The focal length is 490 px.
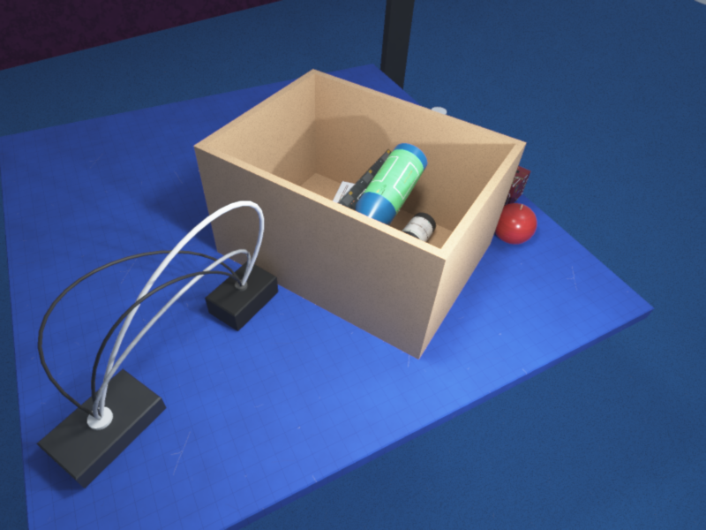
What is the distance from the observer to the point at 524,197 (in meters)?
1.013

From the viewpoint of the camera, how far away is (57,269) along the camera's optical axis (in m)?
0.821

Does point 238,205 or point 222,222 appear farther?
point 222,222

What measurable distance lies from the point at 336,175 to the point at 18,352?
623 mm

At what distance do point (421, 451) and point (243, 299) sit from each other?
0.974 metres

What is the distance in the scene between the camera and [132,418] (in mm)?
619

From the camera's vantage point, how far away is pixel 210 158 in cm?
70.2

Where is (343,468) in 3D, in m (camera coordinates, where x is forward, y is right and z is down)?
(0.624, -0.012, 0.260)

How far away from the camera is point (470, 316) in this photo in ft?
2.610

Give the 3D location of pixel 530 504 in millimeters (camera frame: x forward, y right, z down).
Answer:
(1393, 508, 684)

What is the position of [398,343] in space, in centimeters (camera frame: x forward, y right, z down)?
(73.7, 6.9, 11.8)

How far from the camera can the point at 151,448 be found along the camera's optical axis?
0.627 m

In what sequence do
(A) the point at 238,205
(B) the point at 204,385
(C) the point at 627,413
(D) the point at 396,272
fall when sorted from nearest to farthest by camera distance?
(A) the point at 238,205 → (D) the point at 396,272 → (B) the point at 204,385 → (C) the point at 627,413

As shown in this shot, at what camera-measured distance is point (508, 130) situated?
2747 mm

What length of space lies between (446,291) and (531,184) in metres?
1.941

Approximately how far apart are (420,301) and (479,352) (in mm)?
170

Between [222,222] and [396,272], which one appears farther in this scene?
[222,222]

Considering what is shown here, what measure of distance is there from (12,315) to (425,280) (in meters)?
0.636

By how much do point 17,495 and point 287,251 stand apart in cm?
121.4

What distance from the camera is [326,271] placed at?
2.365 feet

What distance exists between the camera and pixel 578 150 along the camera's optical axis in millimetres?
2641

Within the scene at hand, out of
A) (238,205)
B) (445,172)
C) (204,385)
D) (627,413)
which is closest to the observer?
(238,205)

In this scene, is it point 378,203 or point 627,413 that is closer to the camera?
point 378,203
